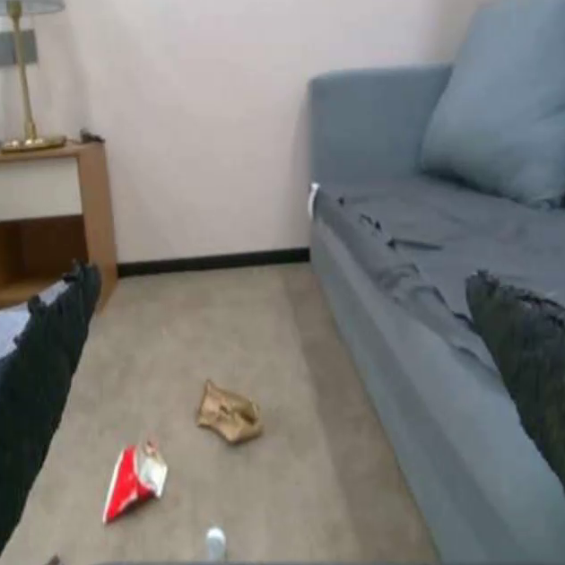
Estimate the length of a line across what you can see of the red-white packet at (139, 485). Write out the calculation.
Real size ~ 10.2 cm
Edges: (112, 478), (161, 492)
Size in pixels = sqrt((161 - 112)**2 + (492 - 478)**2) = 51 px
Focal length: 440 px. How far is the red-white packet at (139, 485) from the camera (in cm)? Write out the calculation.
Depth = focal length * real size / size in pixels = 440 * 10.2 / 51 = 88.0 cm
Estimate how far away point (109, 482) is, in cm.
86.6
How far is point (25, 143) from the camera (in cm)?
146.4
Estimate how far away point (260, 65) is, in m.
1.716
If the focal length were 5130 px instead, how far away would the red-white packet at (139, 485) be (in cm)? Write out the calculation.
Depth = focal length * real size / size in pixels = 5130 * 10.2 / 51 = 1026.0 cm
